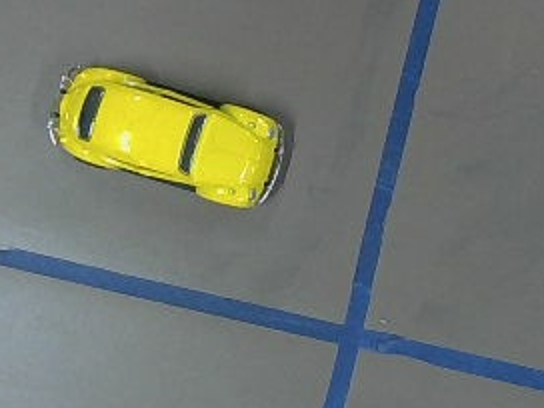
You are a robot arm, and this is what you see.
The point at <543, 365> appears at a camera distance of 46.3 centimetres.
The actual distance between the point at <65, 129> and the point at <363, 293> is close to 16.6 centimetres.
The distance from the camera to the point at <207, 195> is 45.0 centimetres.
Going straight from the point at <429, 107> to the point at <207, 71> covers 11.3 centimetres.
